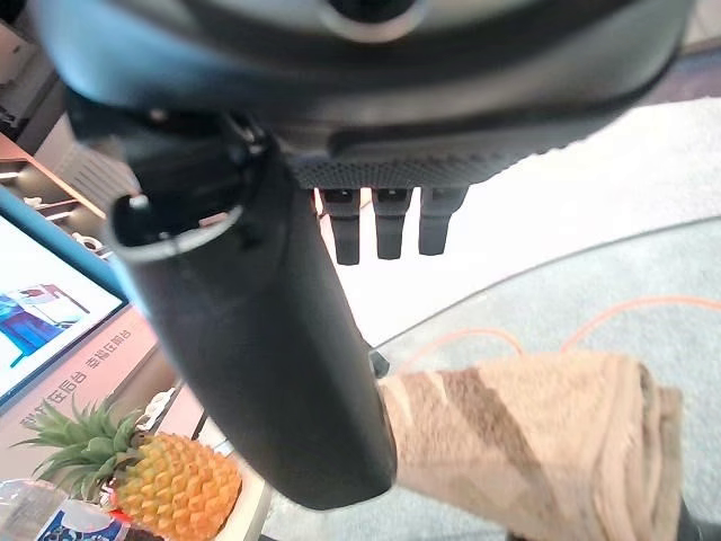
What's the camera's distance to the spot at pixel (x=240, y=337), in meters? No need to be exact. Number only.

0.06

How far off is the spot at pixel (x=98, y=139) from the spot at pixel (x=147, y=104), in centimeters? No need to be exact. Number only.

1

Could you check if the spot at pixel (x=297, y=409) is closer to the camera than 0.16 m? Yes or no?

yes

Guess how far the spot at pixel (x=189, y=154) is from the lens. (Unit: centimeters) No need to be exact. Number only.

6

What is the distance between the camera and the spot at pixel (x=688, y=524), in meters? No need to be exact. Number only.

0.13

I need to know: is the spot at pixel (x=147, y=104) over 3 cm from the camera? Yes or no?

yes

